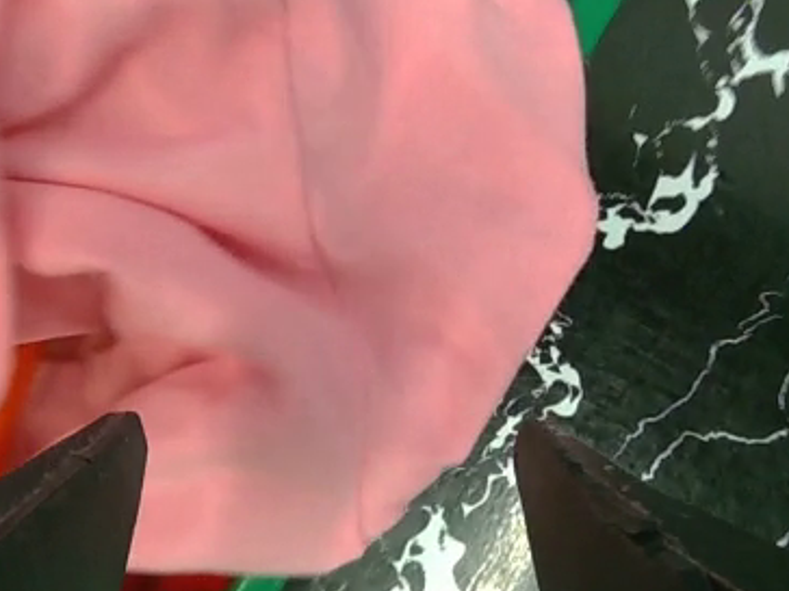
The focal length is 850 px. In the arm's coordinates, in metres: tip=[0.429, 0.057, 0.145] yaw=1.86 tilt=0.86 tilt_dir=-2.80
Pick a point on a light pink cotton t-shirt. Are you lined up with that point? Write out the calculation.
Light pink cotton t-shirt: pixel (250, 135)
Going straight down, the gripper lands at: (343, 418)
Error right in the picture ≈ -0.020 m
Error up in the picture ≈ 0.063 m
Picture right, in the arm's axes = (cos(yaw), sin(yaw)) = (cos(1.86), sin(1.86)) = (-0.285, 0.958)
Picture up, in the arm's axes = (-sin(yaw), cos(yaw)) = (-0.958, -0.285)
Move = error right × picture right + error up × picture up = -0.020 × (-0.285, 0.958) + 0.063 × (-0.958, -0.285) = (-0.055, -0.037) m
New position = tip + move = (0.429, 0.057) + (-0.055, -0.037) = (0.374, 0.020) m
Length of the move = √((-0.055)² + (-0.037)²) = 0.066 m
Lined up (within 0.02 m)? 0.066 ≥ 0.02, so no
